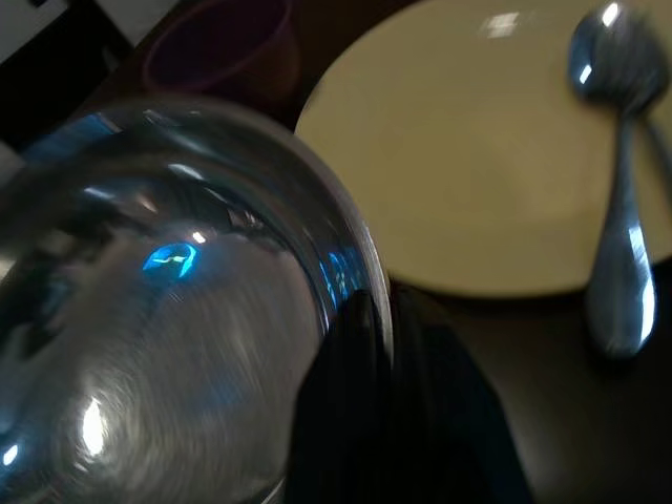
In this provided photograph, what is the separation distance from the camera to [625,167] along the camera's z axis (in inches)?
6.23

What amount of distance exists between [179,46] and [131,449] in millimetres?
246

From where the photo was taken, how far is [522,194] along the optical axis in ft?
0.581

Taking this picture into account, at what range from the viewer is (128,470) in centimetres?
12.4

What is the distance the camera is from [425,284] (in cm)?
15.7

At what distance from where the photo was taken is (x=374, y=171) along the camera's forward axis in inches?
8.49

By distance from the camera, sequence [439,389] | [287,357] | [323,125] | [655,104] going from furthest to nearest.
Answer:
[323,125]
[655,104]
[287,357]
[439,389]

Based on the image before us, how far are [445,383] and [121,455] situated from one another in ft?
0.350

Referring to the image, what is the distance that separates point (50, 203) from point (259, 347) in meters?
0.094

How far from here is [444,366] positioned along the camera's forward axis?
0.243ft

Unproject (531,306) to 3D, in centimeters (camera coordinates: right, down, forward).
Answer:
(7.2, 2.2, 15.4)

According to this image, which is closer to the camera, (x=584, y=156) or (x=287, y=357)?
(x=287, y=357)

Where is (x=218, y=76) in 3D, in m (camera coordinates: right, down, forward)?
(-0.059, -0.087, 0.216)

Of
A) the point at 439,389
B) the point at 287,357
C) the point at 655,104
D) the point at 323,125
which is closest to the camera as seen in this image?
the point at 439,389

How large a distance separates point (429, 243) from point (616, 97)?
0.338 feet

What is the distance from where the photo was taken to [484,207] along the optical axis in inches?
7.09

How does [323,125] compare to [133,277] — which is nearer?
[133,277]

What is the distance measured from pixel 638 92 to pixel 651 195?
54 mm

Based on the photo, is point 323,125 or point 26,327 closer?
point 26,327

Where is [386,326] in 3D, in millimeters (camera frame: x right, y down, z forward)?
(11, 16, 86)

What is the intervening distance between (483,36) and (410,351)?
0.228m

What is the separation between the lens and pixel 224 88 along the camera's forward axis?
0.220m

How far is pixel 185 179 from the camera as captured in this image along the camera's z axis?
0.146 meters
